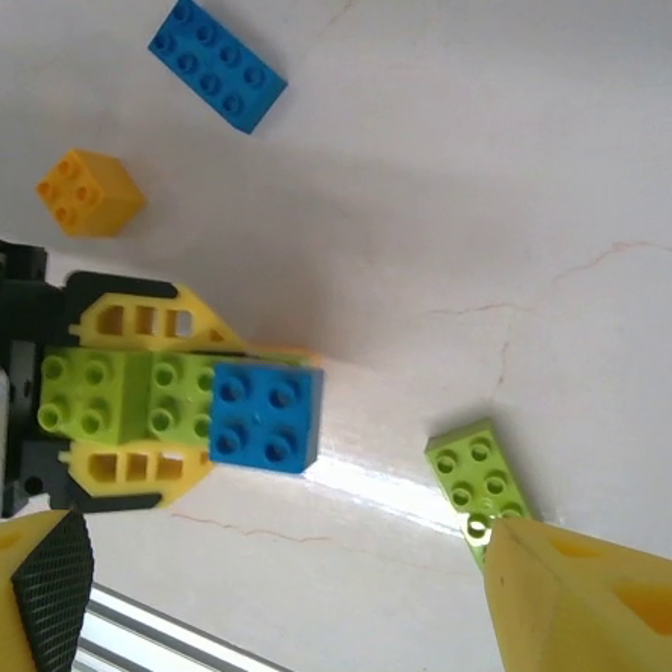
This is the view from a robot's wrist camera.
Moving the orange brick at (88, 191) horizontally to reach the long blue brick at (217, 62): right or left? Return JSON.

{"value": "right"}

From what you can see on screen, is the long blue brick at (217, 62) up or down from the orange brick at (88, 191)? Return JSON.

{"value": "up"}

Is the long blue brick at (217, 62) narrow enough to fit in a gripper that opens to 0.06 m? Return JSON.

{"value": true}

